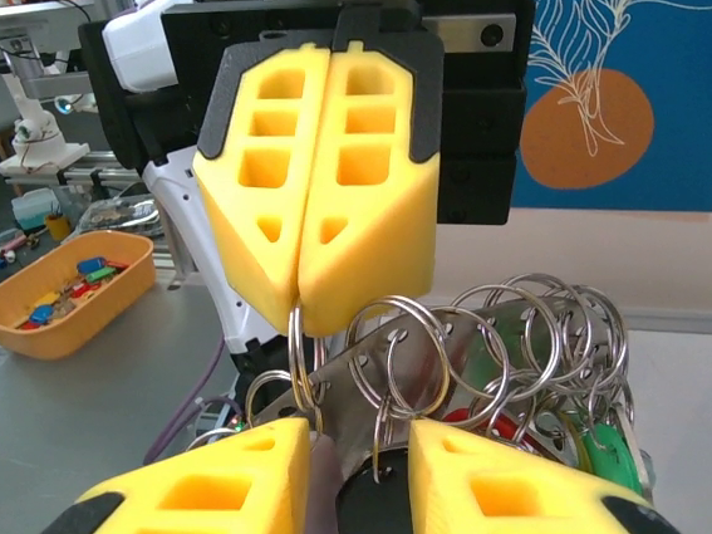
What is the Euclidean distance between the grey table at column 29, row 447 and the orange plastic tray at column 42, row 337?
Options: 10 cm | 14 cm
14 cm
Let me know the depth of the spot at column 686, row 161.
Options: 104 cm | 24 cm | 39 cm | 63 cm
63 cm
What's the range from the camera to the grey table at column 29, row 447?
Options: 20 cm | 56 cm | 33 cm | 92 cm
56 cm
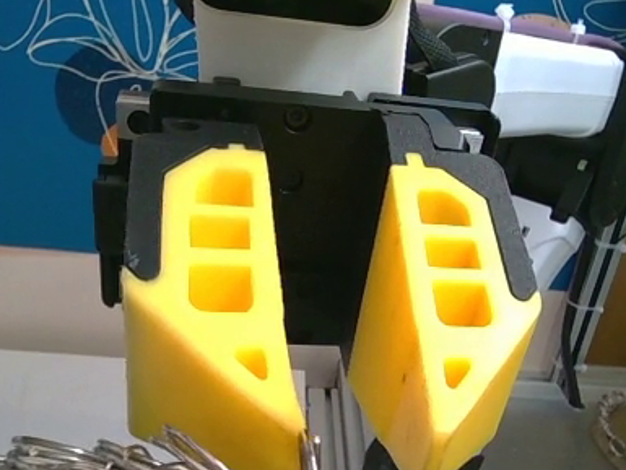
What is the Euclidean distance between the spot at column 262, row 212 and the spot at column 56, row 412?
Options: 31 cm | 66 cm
66 cm
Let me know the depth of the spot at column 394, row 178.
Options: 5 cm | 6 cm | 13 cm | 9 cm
13 cm
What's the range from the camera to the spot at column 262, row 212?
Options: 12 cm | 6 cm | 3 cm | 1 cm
12 cm
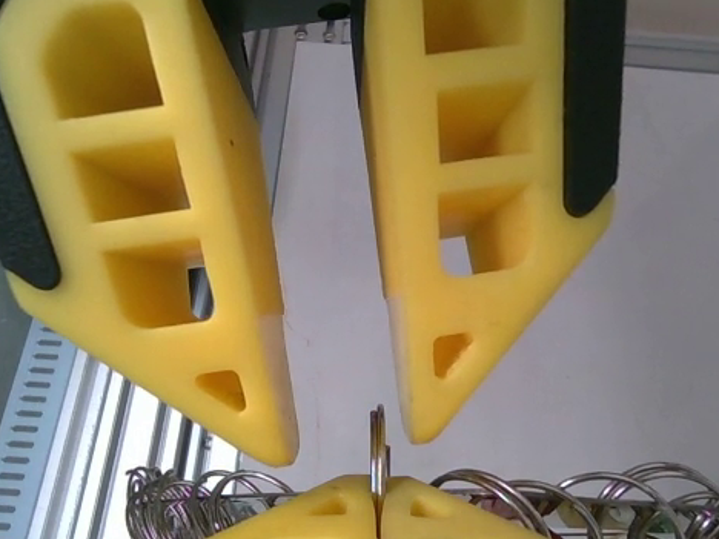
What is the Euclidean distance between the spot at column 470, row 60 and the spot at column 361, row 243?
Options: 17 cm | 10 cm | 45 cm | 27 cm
45 cm
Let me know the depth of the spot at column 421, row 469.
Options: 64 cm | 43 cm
43 cm
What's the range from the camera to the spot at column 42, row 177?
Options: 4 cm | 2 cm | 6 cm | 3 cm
6 cm
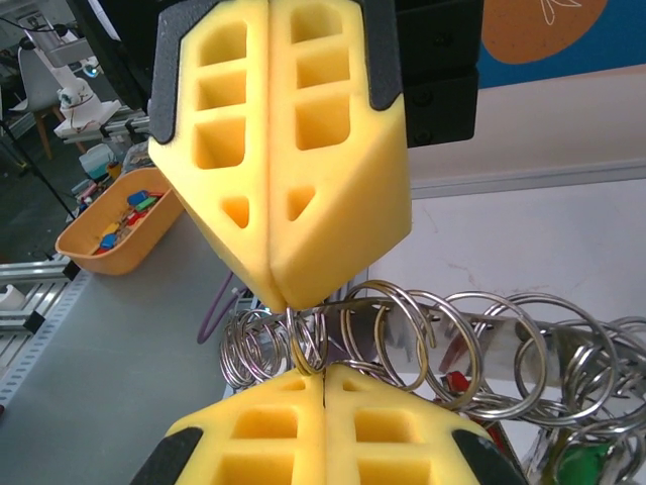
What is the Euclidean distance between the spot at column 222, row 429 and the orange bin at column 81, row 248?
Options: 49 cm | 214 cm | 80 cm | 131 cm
80 cm
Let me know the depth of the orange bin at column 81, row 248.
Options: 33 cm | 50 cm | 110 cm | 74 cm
74 cm
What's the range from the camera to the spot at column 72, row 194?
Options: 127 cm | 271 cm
271 cm
